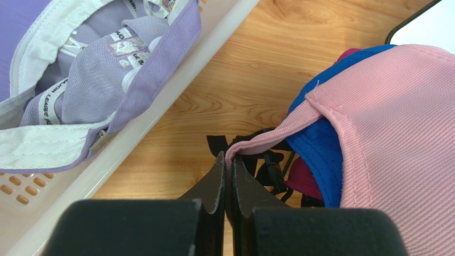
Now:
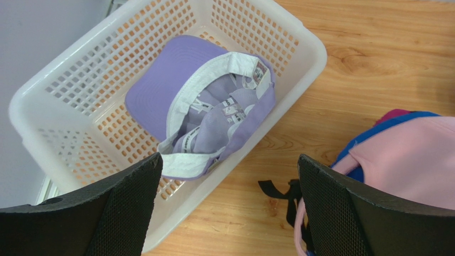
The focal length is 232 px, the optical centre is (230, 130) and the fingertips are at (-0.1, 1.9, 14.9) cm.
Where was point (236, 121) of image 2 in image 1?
[136, 66]
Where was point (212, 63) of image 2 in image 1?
out of view
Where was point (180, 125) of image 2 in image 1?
[39, 78]
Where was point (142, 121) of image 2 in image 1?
out of view
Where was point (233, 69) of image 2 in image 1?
out of view
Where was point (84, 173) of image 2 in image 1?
out of view
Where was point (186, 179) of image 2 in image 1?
[53, 169]
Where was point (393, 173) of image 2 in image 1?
[382, 126]
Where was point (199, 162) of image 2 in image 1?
[76, 138]
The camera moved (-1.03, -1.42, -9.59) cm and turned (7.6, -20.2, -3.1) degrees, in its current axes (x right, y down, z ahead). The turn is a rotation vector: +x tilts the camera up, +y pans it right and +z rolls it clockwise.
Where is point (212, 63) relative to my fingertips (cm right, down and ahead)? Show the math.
Same point in image 1: out of view, so can't triangulate
Estimated depth ≈ 36.4 cm
Right of the camera = (x − centre x) × depth ÷ focal length = (212 − 230) × 36.4 ÷ 232 = -2.8 cm
Down from the camera = (y − centre y) × depth ÷ focal length = (63 − 130) × 36.4 ÷ 232 = -10.5 cm
Offset = (right, down, depth) − fingertips = (-2.8, -10.5, 36.4) − (-0.1, 1.9, 14.9) = (-2.7, -12.4, 21.5) cm
Between the fingers? no
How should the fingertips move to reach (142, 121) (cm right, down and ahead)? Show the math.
Same point in image 1: out of view, so can't triangulate
Estimated depth ≈ 33.9 cm
Right of the camera ≈ -13.1 cm
Down from the camera ≈ -1.3 cm
Offset = (right, down, depth) − fingertips = (-13.1, -1.3, 33.9) − (-0.1, 1.9, 14.9) = (-13.0, -3.2, 19.0) cm
Between the fingers? no
